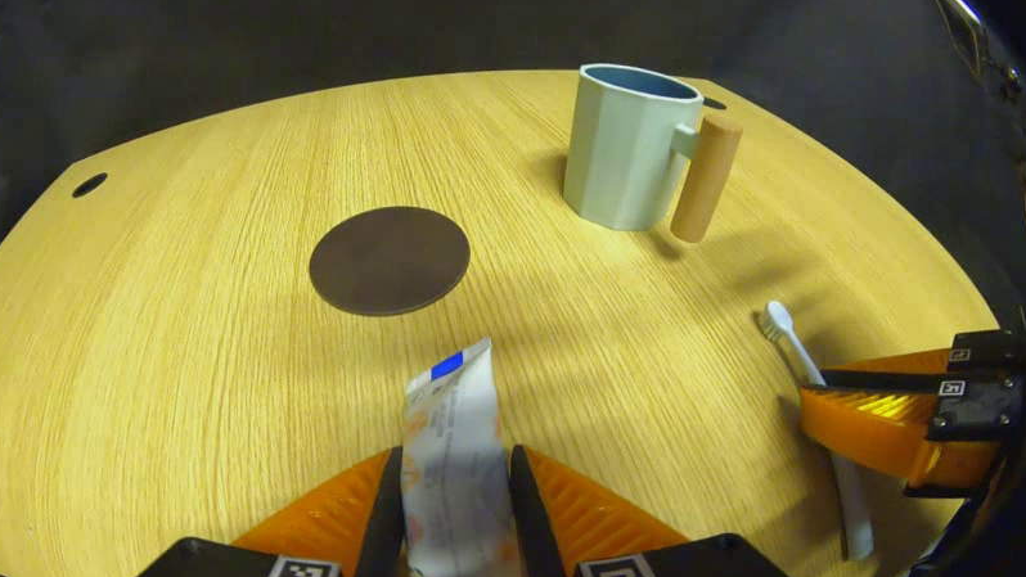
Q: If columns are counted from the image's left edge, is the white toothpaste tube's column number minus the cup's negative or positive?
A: Negative
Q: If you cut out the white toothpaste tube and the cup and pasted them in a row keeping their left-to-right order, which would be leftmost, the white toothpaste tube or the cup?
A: The white toothpaste tube
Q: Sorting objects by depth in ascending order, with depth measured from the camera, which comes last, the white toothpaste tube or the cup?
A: The cup
